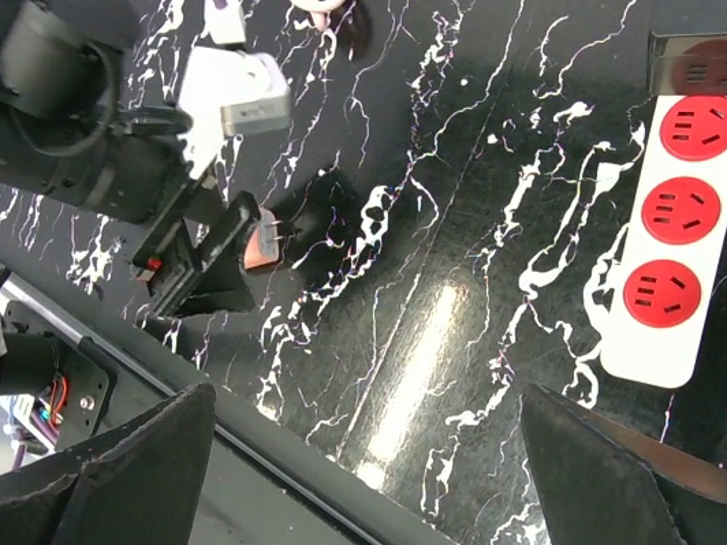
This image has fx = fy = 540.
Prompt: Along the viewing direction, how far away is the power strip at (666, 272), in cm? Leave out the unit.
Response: 28.0

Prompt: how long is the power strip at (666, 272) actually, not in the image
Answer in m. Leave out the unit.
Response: 0.153

